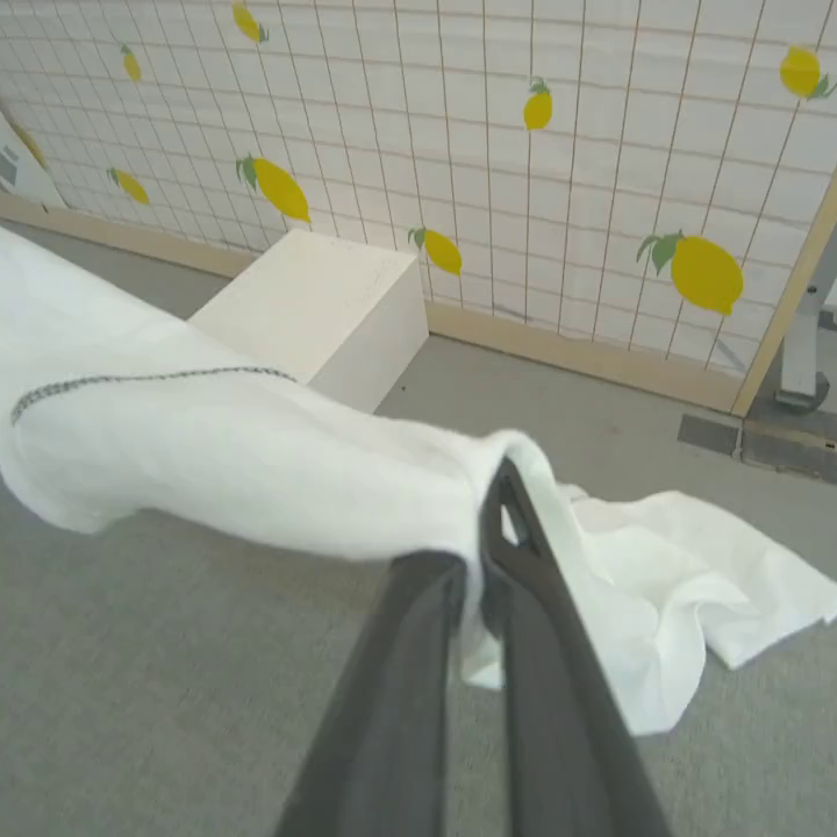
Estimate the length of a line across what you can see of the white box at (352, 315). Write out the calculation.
True span ≈ 27.0 cm
Endpoints: (250, 265), (419, 349)
Span in the image = √((419 - 250)² + (349 - 265)²) = 189 px
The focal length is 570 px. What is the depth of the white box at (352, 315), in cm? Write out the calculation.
Depth = focal length × true span / span in the image = 570 × 27.0 / 189 = 81.4 cm
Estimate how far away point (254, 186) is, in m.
0.85
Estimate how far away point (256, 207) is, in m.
0.88
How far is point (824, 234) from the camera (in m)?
0.56
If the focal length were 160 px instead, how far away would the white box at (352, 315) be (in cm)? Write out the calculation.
Depth = focal length × true span / span in the image = 160 × 27.0 / 189 = 22.9 cm
